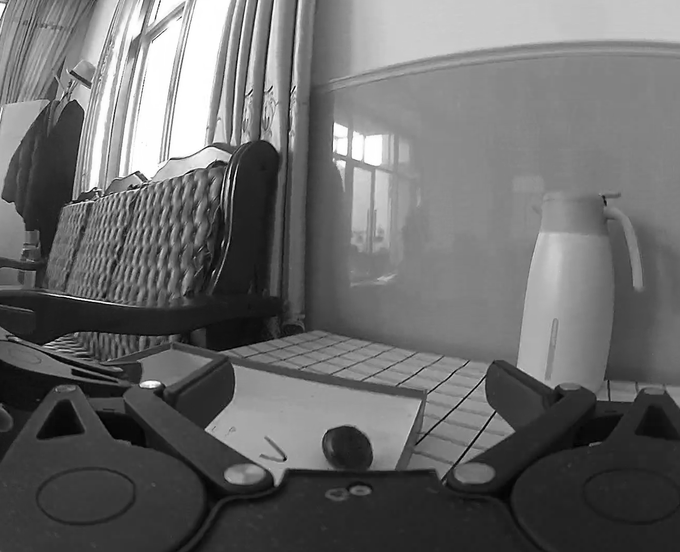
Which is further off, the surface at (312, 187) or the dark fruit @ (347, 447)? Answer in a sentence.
Of the pair the surface at (312, 187) and the dark fruit @ (347, 447), the one farther out is the surface at (312, 187).

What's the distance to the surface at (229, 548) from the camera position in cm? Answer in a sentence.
Along the camera's viewing axis, the surface at (229, 548) is 4.1 cm out.

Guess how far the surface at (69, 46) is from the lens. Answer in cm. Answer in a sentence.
Along the camera's viewing axis, the surface at (69, 46) is 249.3 cm out.

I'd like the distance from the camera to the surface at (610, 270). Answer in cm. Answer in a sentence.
The z-distance from the camera to the surface at (610, 270) is 42.2 cm.

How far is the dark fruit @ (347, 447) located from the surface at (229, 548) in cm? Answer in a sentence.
A straight line from the dark fruit @ (347, 447) to the surface at (229, 548) would be 27.1 cm long.

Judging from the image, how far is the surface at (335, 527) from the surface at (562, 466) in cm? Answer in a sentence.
The vector from the surface at (335, 527) to the surface at (562, 466) has a length of 3.9 cm.

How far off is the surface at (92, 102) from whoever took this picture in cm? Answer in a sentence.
Seen from the camera, the surface at (92, 102) lies at a depth of 168.3 cm.

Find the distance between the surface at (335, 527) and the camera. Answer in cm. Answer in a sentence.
The surface at (335, 527) lies at roughly 4.6 cm from the camera.

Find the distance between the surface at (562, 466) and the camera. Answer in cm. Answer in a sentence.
In this image, the depth of the surface at (562, 466) is roughly 5.3 cm.

